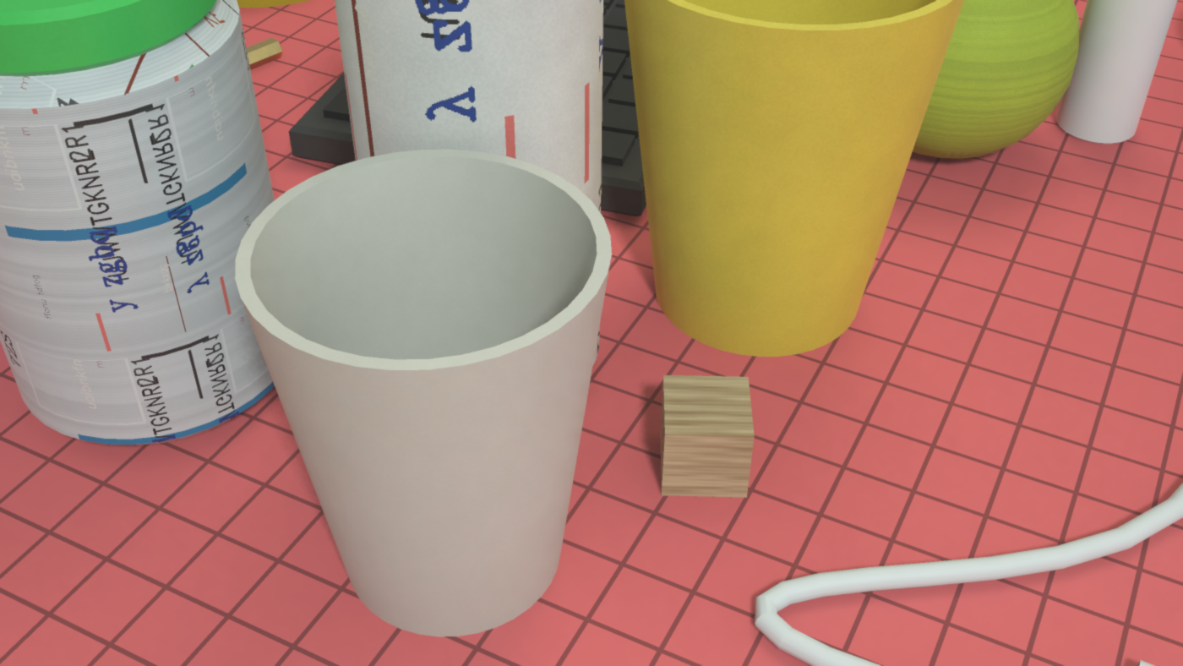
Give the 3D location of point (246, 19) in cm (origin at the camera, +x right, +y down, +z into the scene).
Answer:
(-14.8, -13.4, 54.7)

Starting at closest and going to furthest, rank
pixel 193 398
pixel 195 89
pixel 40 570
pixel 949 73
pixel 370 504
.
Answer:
pixel 370 504 < pixel 195 89 < pixel 40 570 < pixel 193 398 < pixel 949 73

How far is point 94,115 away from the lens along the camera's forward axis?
0.917 feet

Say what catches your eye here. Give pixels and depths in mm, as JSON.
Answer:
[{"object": "block", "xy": [705, 436], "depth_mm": 321}]

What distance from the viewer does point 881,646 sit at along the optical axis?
29.8cm

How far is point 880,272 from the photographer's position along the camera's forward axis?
1.346ft

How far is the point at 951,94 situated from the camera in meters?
0.419

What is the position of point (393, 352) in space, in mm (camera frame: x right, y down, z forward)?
(-48, 5, 311)

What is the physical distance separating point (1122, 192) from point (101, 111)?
13.30 inches

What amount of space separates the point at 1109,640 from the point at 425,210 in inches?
7.45

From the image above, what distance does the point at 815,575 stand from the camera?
0.307 metres

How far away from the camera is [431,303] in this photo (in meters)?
0.308

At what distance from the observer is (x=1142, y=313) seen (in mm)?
395

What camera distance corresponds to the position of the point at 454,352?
1.036 feet

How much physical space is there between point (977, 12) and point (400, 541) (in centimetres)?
26.1

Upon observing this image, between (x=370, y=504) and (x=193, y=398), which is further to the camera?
(x=193, y=398)

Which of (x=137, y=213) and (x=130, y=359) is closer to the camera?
(x=137, y=213)

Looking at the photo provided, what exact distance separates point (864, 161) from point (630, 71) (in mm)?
167
